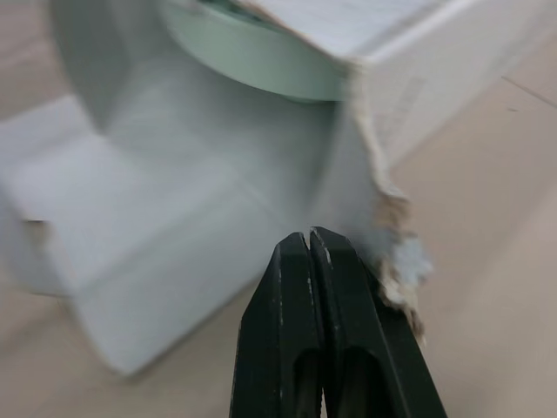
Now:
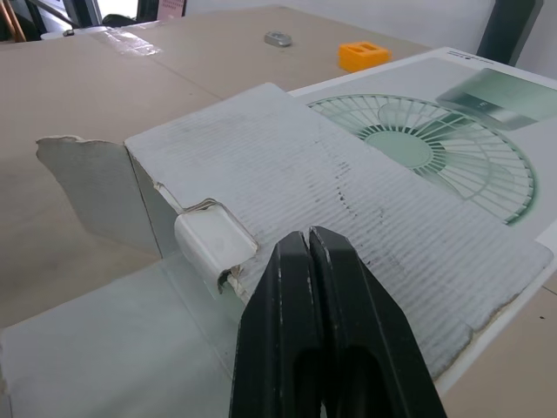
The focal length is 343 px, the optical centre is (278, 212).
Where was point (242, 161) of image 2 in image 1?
out of view
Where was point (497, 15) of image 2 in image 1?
out of view
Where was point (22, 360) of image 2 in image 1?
[22, 136]
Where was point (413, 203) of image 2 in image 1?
out of view
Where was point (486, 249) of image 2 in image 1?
out of view
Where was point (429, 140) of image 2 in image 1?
out of view
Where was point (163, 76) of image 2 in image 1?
out of view
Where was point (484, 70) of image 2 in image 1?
out of view
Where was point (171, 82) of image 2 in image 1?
out of view
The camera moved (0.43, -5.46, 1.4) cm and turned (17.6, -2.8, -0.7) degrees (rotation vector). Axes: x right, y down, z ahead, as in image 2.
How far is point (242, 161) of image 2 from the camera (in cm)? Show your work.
In image 1: out of view, so can't triangulate
Depth ≈ 13.9 cm
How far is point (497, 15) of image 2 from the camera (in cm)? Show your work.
In image 1: out of view, so can't triangulate
Depth ≈ 55.2 cm
